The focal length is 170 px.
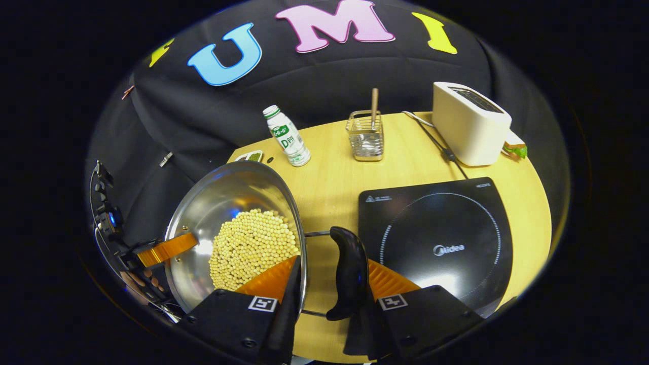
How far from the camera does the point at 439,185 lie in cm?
22.5

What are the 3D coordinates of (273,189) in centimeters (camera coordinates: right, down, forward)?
(-6.5, 0.4, 19.6)

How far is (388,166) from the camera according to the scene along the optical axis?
0.365 m

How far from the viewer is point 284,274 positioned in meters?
0.103

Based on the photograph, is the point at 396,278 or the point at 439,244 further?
the point at 439,244

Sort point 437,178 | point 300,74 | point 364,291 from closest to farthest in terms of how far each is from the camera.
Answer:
point 364,291, point 437,178, point 300,74

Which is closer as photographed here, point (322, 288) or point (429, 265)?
point (429, 265)

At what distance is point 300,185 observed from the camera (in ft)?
1.385

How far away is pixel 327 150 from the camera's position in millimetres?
482

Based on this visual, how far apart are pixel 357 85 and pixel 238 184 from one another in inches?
23.85

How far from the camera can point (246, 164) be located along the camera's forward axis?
0.193m

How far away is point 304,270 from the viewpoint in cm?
10.4

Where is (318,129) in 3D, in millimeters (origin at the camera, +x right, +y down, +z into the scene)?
(-24, -254, 589)

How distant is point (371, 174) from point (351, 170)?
0.054 metres

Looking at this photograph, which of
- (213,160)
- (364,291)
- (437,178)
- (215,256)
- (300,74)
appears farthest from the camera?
(213,160)

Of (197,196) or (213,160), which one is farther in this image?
(213,160)

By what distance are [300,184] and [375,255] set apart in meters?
0.285

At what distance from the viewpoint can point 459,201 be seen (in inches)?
7.53

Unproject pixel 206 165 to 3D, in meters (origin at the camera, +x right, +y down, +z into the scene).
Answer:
(-0.783, -0.160, 0.846)

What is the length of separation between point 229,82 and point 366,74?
1.861 feet

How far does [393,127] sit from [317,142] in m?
0.260

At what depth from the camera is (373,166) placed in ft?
1.245

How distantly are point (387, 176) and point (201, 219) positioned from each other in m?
0.404
